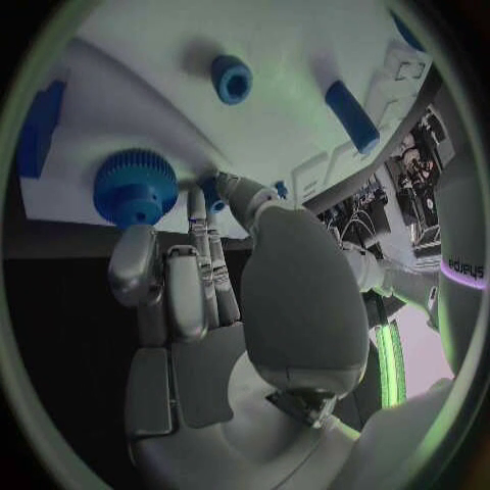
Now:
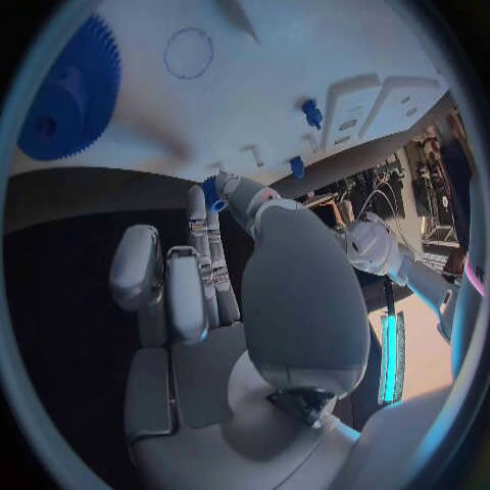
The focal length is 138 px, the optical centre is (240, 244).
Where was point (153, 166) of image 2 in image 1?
[177, 229]
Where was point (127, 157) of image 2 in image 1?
[162, 225]
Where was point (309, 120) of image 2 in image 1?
[279, 194]
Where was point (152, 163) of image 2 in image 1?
[177, 228]
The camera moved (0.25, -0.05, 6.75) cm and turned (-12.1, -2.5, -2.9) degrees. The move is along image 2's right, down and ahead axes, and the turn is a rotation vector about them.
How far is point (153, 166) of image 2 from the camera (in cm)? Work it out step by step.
Same point in image 1: (177, 229)
Lens distortion: too large to triangulate
Estimated depth ≈ 10.3 cm
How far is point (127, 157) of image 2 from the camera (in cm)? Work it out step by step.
Same point in image 1: (162, 225)
Lens distortion: too large to triangulate
Estimated depth ≈ 7.6 cm
